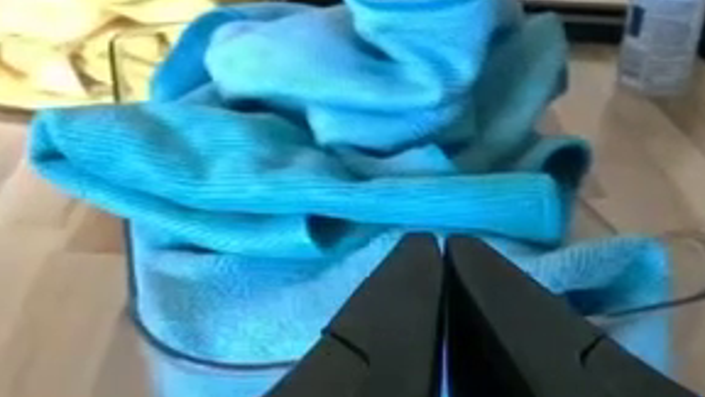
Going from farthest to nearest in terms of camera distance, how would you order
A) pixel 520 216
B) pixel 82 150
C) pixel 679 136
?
pixel 679 136, pixel 82 150, pixel 520 216

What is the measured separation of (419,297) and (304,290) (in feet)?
0.45

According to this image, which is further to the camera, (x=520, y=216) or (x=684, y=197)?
(x=684, y=197)

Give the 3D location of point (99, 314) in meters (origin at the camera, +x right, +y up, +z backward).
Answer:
(-0.113, -0.051, -0.361)

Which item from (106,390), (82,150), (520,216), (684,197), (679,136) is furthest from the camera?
(679,136)

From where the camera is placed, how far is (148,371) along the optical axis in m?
0.33

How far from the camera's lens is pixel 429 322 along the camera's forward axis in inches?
3.07

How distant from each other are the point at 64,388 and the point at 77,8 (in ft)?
0.86

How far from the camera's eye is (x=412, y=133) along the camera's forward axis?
25.8 centimetres

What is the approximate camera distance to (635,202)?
47.9 cm

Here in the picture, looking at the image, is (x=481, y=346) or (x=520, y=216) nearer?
(x=481, y=346)

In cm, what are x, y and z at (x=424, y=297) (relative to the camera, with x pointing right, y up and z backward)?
(0.8, -1.0, -8.3)

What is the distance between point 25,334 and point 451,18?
0.23 m

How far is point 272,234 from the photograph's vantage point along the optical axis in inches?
8.90

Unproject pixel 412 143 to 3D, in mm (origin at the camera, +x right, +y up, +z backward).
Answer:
(20, 18, -260)

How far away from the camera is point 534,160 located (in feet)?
0.88

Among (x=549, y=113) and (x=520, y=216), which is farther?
(x=549, y=113)

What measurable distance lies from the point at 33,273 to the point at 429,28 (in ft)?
0.80

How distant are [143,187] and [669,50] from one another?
500 millimetres

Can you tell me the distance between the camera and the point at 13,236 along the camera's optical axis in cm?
41.2

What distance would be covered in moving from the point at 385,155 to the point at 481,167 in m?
0.03

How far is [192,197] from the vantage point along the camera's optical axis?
0.774 ft

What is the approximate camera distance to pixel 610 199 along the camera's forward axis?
0.48m
